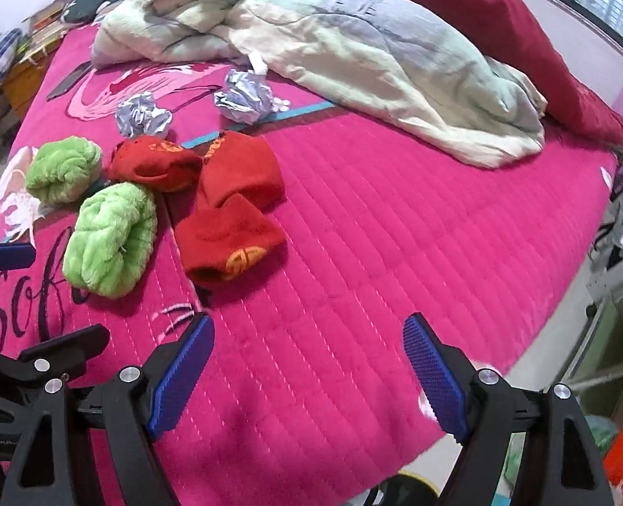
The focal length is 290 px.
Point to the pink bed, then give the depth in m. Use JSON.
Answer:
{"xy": [387, 238], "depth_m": 0.223}

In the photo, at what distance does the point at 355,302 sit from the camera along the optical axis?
0.198m

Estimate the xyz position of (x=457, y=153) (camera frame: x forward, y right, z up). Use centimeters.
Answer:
(27.2, 15.7, 10.5)

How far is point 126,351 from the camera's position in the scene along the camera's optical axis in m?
0.164

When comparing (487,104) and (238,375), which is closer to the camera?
(238,375)

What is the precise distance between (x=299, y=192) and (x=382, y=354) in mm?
144

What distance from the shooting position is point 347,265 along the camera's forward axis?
0.210 metres

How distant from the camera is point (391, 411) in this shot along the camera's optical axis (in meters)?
0.169

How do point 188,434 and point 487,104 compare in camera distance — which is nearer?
point 188,434

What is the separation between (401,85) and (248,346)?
0.933 ft

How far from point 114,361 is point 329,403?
0.494 feet

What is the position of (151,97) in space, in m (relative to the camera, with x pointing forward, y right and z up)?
(0.231, -0.162, 0.156)

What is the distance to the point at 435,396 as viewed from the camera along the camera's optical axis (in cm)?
8.1

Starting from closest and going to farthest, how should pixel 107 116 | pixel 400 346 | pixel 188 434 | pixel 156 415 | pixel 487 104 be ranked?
pixel 156 415, pixel 188 434, pixel 400 346, pixel 487 104, pixel 107 116

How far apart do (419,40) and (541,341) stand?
88.6 centimetres

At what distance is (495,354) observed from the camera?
19.2 centimetres

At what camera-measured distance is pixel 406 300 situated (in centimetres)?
20.1

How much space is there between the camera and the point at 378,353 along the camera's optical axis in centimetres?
18.3
